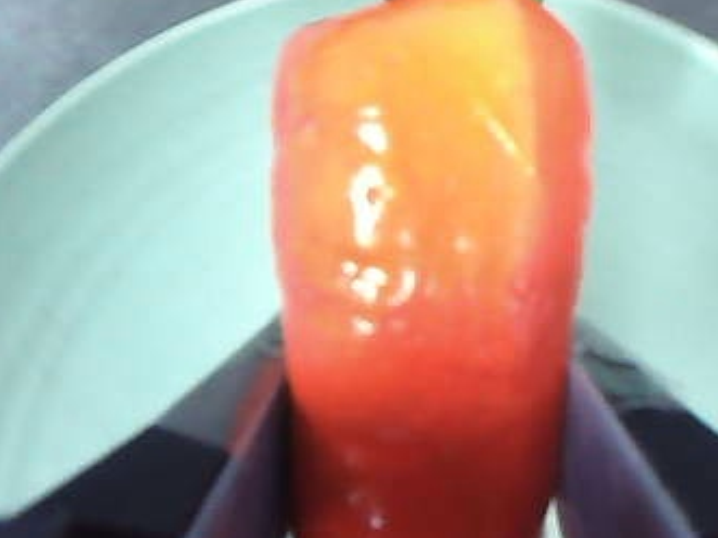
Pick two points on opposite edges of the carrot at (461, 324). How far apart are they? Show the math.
Actual span: about 3.0 cm
Opposite edges: (285, 324), (569, 324)
Apparent span = 569 - 285 = 284 px
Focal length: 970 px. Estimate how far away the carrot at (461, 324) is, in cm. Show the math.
Distance = focal length * actual span / apparent span = 970 * 3.0 / 284 = 10.2 cm
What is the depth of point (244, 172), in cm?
21.9
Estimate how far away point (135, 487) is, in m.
0.085
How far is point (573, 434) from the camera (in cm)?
11.0
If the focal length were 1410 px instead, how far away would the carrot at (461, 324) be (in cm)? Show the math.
Distance = focal length * actual span / apparent span = 1410 * 3.0 / 284 = 14.9 cm
